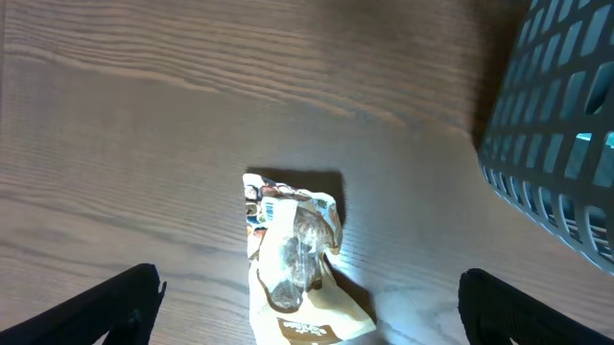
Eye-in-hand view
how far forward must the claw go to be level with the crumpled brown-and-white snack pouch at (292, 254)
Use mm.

201 millimeters

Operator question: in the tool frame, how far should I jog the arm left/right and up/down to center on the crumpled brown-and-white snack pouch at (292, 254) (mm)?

left: 19 millimeters and down: 161 millimeters

